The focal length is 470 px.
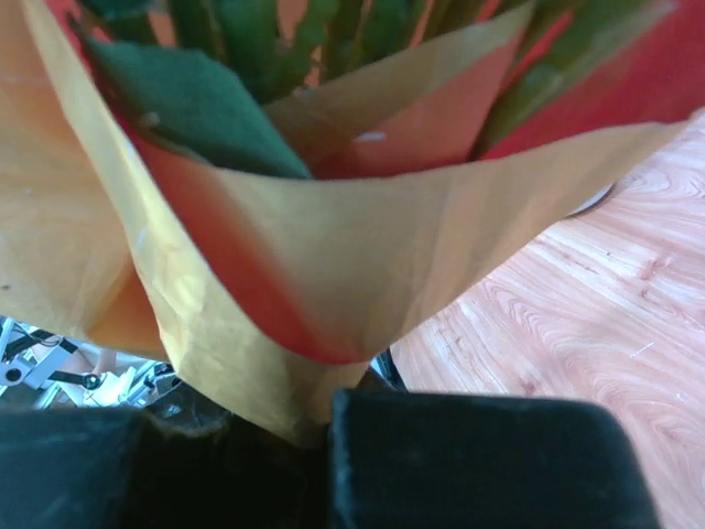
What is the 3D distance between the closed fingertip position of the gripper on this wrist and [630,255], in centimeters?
48.0

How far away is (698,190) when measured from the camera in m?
0.514

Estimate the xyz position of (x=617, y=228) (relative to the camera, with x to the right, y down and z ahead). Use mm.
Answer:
(299, -41, 553)

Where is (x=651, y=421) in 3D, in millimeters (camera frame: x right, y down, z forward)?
(234, 123, 386)

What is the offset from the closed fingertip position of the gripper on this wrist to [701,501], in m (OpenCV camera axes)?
(0.248, 0.141, 0.182)

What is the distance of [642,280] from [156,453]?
0.538m

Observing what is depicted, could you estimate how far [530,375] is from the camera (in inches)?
19.43

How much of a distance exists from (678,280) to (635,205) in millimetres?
133

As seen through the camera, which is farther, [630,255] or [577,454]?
[630,255]

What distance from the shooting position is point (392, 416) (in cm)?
3.4

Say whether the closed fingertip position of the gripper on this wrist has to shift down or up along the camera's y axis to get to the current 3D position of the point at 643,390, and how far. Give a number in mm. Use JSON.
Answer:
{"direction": "down", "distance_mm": 87}

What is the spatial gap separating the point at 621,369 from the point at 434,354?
8.85 inches

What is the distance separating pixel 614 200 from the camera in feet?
1.934

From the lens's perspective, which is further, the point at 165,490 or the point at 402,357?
the point at 402,357

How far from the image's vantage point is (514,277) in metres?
0.613

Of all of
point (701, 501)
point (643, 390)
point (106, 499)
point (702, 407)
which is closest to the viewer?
point (106, 499)

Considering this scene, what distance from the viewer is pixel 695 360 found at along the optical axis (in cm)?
39.6

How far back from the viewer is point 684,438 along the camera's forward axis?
363mm

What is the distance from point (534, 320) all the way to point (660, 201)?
18.9cm

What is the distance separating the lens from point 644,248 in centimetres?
50.9

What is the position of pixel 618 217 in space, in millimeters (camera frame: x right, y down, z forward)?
(306, -54, 564)

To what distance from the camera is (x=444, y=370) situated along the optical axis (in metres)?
0.579

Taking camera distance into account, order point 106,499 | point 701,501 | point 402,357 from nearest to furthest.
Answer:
point 106,499 < point 701,501 < point 402,357

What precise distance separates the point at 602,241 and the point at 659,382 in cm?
19.7

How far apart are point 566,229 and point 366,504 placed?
641 millimetres

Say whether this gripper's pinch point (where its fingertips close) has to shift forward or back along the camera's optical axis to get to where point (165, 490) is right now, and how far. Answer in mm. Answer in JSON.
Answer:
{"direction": "back", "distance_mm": 110}

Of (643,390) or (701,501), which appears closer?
(701,501)
